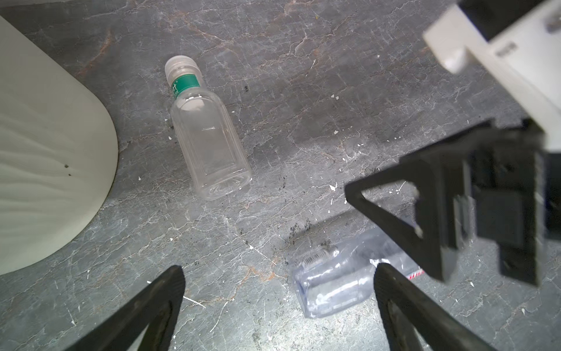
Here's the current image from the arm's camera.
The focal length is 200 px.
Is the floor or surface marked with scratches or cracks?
Yes, the grey surface has many thin light lines across it.

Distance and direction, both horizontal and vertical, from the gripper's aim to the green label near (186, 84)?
10.5 cm left / 6.6 cm up

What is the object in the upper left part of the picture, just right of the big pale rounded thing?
A clear bottle

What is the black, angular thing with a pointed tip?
Part of a robot gripper

